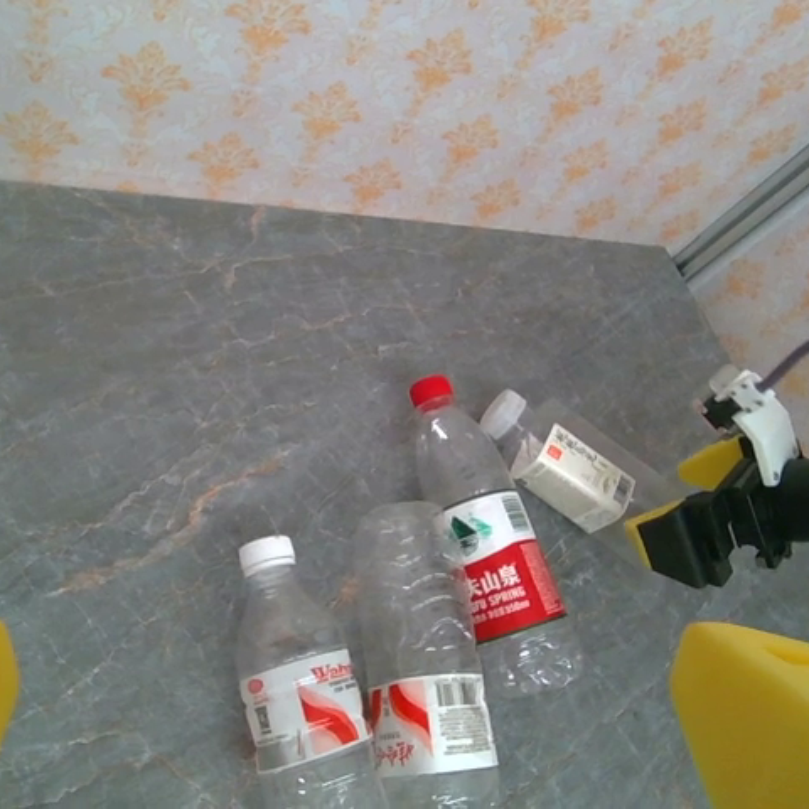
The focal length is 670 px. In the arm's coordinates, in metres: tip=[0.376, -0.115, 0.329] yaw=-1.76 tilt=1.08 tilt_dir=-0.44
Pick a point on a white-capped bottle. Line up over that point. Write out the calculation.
White-capped bottle: at (295, 669)
Where the gripper would land: (88, 778)
Offset right in the picture ≈ 0.087 m
Offset up in the picture ≈ 0.049 m
Picture right, in the arm's axes = (cos(yaw), sin(yaw)) = (cos(-1.76), sin(-1.76)) = (-0.188, -0.982)
Picture up, in the arm's axes = (-sin(yaw), cos(yaw)) = (0.982, -0.188)
Move = offset right · picture right + offset up · picture up = 0.087 · (-0.188, -0.982) + 0.049 · (0.982, -0.188) = (0.032, -0.095) m
Goal = tip + move = (0.376, -0.115) + (0.032, -0.095) = (0.408, -0.210) m
Length of the move = √(0.032² + (-0.095)²) = 0.100 m
Lined up before moving (within 0.02 m)? 0.100 ≥ 0.02, so no
